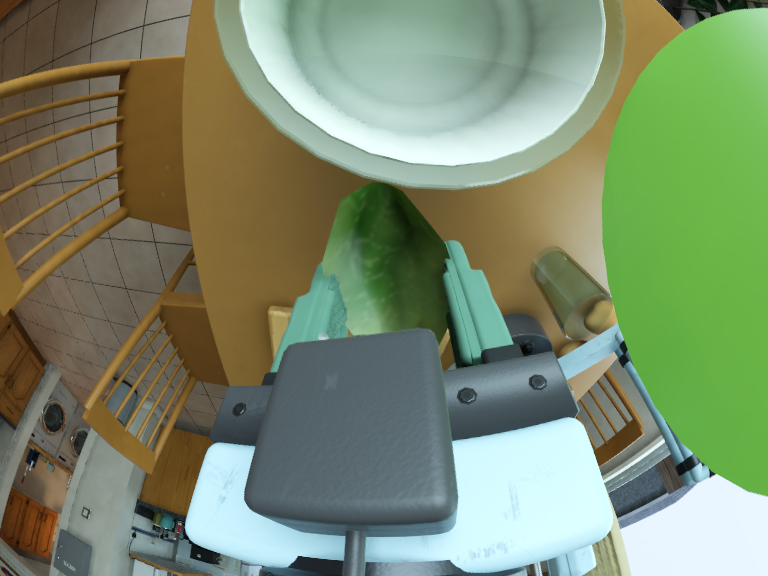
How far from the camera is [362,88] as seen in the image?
21.8 centimetres

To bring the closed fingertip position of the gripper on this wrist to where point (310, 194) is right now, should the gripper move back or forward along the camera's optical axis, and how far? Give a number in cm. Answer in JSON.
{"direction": "forward", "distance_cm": 14.4}

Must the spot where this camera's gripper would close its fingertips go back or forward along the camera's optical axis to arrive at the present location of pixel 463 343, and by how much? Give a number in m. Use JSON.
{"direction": "back", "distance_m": 0.066}

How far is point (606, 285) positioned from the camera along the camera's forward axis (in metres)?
0.41

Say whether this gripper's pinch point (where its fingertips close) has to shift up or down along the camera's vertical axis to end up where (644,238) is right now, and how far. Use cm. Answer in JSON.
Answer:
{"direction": "up", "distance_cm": 1.8}

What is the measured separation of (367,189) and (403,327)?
0.288ft

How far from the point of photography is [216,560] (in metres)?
1.61

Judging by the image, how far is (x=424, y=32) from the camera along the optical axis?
18.7 cm

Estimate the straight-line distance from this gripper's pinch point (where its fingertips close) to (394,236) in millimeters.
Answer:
21

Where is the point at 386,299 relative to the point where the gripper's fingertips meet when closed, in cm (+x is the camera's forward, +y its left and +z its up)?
(1.2, 0.3, -1.5)

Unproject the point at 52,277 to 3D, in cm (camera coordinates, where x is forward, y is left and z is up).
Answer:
(111.4, 222.2, 7.0)

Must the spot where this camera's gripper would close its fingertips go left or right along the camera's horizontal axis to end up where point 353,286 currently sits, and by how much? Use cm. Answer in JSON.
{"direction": "left", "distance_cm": 2.0}

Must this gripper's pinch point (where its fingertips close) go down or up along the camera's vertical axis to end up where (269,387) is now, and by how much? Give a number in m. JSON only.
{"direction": "down", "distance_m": 0.036}

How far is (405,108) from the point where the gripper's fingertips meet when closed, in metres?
0.17

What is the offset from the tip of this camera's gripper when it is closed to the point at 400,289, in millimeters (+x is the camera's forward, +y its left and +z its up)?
(11, -5, -9)

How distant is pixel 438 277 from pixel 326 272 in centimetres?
5.5

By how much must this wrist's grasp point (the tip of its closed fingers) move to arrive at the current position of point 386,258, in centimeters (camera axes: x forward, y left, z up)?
(-0.2, 0.3, 0.7)

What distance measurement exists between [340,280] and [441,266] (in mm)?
51

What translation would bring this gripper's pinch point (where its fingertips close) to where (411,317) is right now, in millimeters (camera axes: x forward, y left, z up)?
(18, -12, -25)

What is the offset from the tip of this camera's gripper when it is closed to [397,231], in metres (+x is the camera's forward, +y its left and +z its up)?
(-0.013, -0.003, 0.020)
